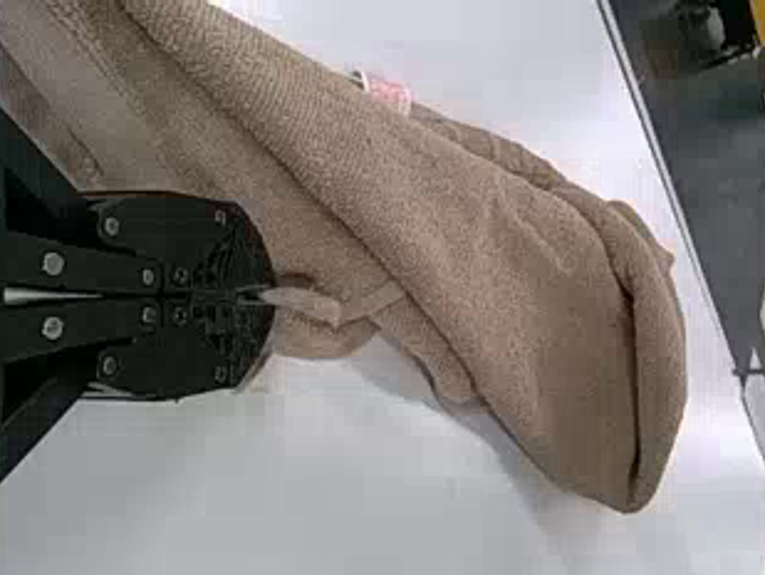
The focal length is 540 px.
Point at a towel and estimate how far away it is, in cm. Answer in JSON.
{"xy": [444, 249], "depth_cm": 24.0}
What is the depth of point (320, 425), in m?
0.22
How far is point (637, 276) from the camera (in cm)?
30.0
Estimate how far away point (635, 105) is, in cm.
52.9
